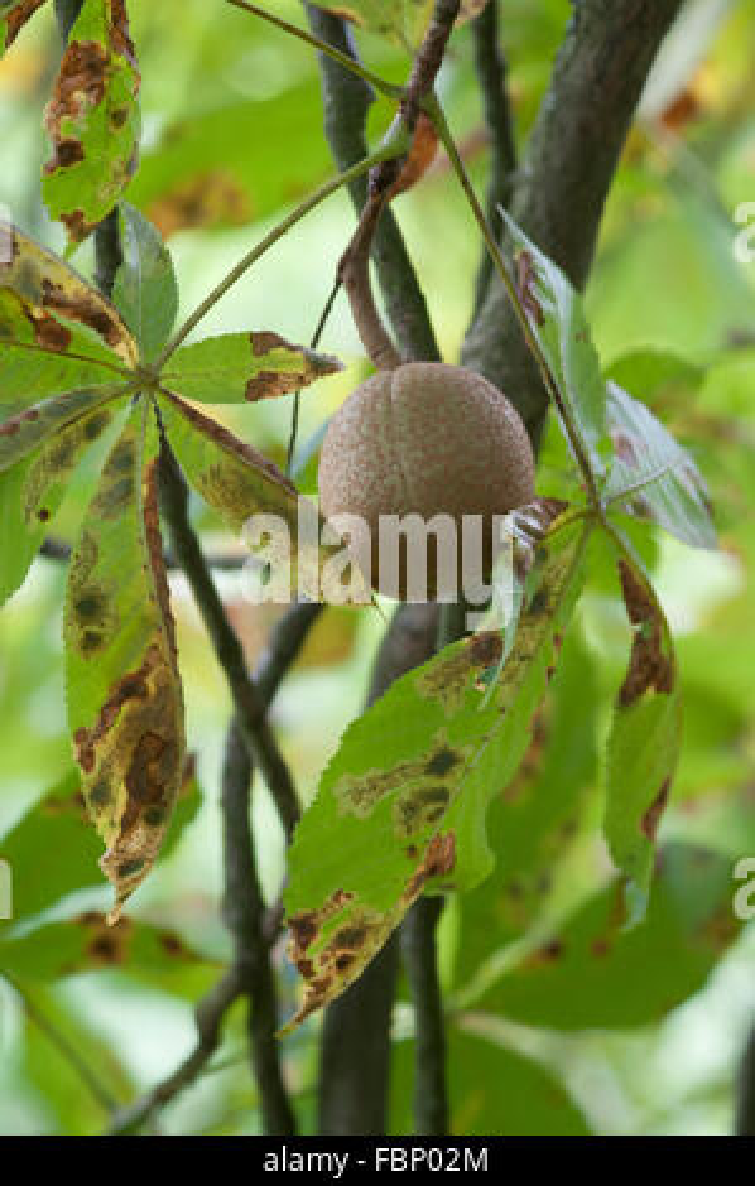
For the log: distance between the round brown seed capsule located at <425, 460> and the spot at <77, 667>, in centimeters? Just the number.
8.9
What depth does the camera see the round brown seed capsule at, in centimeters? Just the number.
49.5
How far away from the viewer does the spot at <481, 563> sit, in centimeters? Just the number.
49.9
